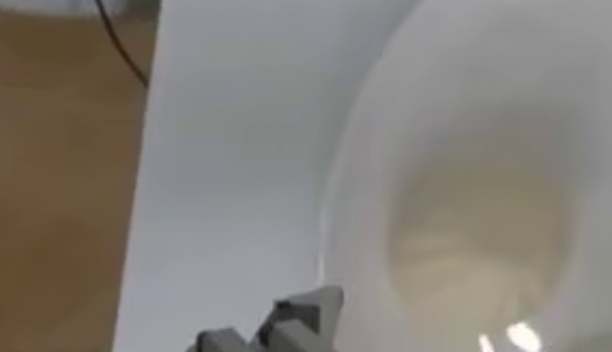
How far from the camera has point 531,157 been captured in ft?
1.015

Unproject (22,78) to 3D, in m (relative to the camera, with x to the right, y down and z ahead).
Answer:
(-0.399, -0.143, 1.120)

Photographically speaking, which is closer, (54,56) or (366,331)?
(366,331)

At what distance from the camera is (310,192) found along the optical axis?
1.080 feet

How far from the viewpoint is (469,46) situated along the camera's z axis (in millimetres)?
306

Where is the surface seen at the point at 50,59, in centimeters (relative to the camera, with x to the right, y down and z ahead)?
(-35.9, -17.1, 111.1)

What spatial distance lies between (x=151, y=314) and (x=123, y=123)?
2.609 feet

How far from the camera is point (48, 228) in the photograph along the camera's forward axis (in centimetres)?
114.1

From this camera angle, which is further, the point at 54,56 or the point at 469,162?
the point at 54,56

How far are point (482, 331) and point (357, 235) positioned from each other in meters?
0.073

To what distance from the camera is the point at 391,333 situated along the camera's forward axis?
326 mm

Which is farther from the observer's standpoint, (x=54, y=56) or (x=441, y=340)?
(x=54, y=56)

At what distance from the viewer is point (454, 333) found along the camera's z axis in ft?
1.060

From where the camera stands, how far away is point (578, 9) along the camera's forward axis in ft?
0.976

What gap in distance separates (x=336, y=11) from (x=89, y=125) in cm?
85.7

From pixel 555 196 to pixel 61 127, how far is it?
93.5 cm

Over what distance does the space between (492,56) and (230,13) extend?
0.118 meters

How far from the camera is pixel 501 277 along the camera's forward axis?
318mm

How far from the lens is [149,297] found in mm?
346

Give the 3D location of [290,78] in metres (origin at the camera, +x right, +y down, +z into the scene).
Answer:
(-0.006, -0.044, 0.326)

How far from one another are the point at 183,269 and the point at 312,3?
133 mm
